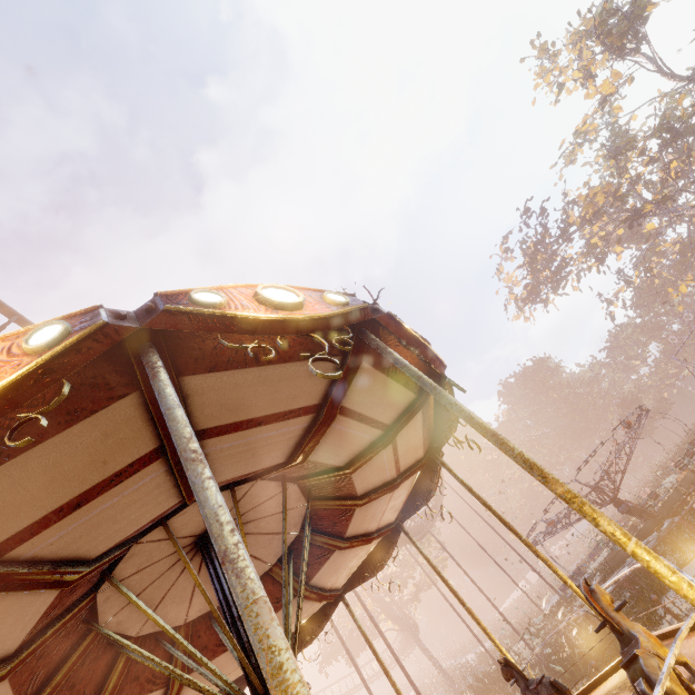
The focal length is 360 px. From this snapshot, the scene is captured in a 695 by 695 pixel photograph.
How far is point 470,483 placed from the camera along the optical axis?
73.0 m

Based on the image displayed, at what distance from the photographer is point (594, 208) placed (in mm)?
38135

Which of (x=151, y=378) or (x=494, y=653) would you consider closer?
(x=151, y=378)

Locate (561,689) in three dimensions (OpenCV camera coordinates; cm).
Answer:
(247, 397, 412)

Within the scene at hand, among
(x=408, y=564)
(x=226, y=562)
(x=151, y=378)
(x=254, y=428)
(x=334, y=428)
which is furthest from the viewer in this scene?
(x=408, y=564)

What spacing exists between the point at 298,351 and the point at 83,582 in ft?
9.88

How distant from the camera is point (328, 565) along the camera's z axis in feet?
20.2

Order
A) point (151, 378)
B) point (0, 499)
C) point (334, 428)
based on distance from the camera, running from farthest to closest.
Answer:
point (334, 428) → point (0, 499) → point (151, 378)

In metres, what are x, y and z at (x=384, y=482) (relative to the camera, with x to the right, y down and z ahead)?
(0.58, 2.13, 5.63)

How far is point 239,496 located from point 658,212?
4953 cm

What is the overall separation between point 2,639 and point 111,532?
117 centimetres

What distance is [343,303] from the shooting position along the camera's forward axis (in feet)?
10.3

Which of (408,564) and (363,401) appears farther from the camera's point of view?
(408,564)

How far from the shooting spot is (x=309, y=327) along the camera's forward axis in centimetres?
279

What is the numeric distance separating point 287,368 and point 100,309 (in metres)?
1.45

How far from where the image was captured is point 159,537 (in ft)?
13.3

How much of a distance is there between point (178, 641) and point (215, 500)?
3312 millimetres

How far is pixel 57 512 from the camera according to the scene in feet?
8.31

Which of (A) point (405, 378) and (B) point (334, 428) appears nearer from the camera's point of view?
(B) point (334, 428)

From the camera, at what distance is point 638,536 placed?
1553 centimetres

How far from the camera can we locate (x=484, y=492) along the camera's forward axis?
237 ft

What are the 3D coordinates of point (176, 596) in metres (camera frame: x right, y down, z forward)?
(-2.36, 3.44, 4.91)

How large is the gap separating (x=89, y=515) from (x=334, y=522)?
386 cm
